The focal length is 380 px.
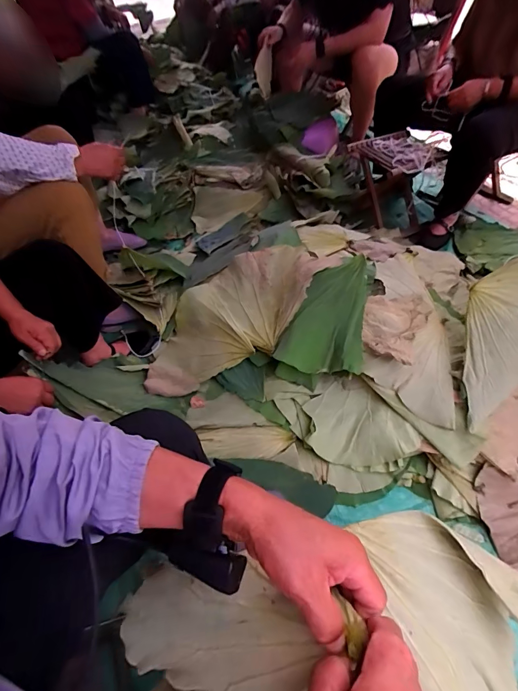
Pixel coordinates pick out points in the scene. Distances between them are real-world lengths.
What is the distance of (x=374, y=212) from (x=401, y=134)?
27.3cm

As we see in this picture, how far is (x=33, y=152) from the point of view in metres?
0.90

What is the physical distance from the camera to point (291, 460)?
0.89 meters

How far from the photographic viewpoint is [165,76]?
2312mm

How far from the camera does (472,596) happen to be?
0.58 m

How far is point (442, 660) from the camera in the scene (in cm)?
50.5

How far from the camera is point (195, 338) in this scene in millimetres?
1098

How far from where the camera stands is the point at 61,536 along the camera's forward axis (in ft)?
1.15

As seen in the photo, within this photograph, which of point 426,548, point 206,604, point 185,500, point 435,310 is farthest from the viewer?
point 435,310

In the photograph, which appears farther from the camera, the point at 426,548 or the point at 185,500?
the point at 426,548

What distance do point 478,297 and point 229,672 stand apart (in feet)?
2.63

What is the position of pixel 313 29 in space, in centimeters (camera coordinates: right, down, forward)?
(23.2, -135.3, 164.5)

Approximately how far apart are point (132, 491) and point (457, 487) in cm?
77.3

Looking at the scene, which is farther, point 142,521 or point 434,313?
point 434,313

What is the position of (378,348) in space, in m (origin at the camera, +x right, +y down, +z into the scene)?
(0.272, 0.006, 0.872)

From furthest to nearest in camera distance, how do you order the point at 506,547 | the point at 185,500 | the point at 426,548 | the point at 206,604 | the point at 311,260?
the point at 311,260, the point at 506,547, the point at 426,548, the point at 206,604, the point at 185,500

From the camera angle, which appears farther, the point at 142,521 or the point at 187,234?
the point at 187,234

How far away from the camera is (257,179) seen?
158.5cm

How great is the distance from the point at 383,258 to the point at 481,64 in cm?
78.6

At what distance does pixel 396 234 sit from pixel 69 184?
1.01m

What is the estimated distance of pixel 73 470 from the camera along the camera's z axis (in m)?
0.34

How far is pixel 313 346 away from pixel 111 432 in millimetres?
607

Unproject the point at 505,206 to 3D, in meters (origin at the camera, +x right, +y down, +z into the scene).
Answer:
(1.009, -0.567, 1.571)
